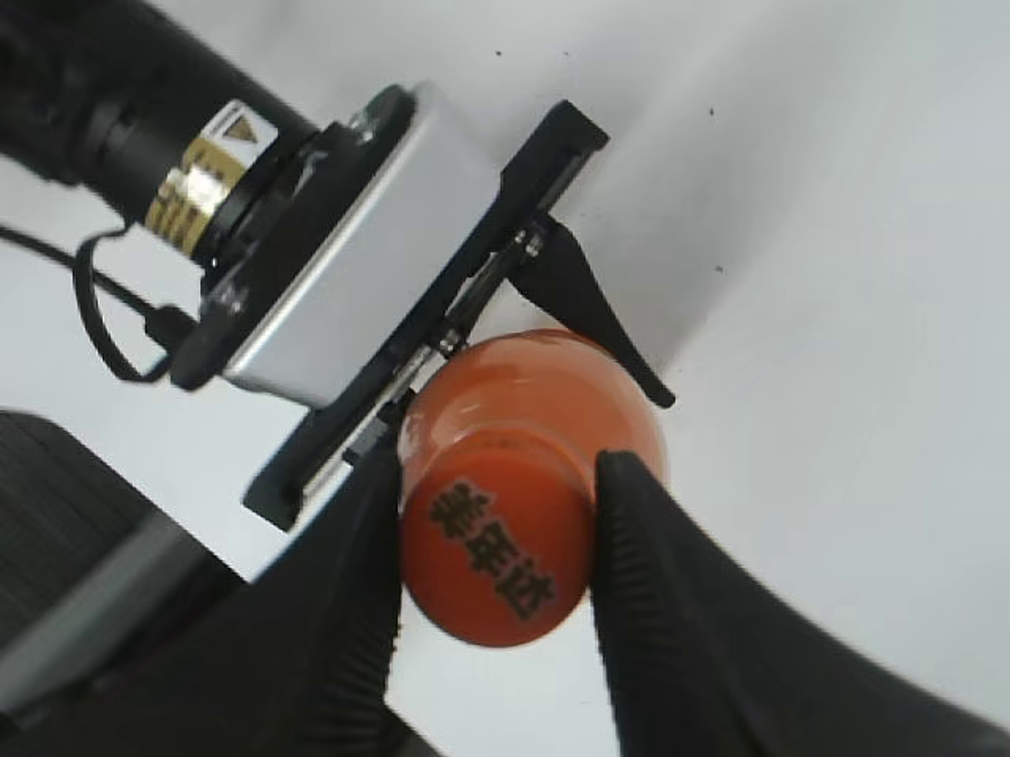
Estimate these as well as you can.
the label at pixel [237, 134] tip-to-tip length = 4.5cm
the bottle at pixel [471, 480] depth (from camera) = 11.0cm
